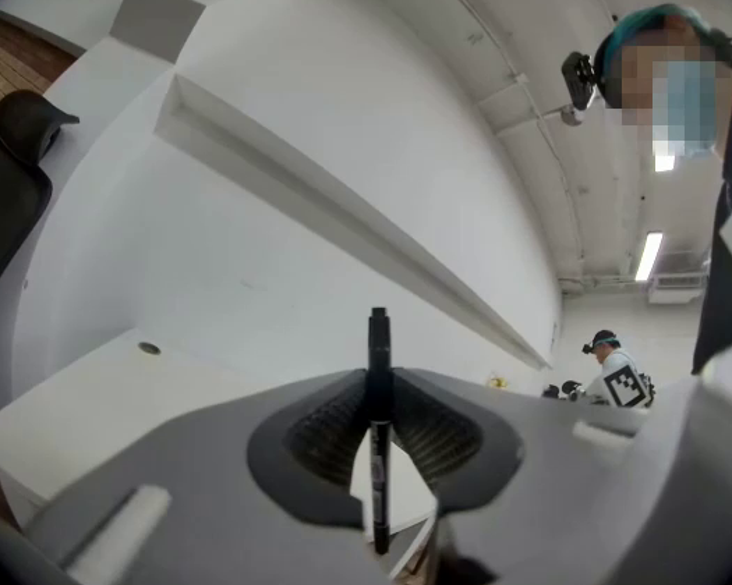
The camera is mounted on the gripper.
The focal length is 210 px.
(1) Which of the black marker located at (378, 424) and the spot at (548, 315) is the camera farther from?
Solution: the spot at (548, 315)
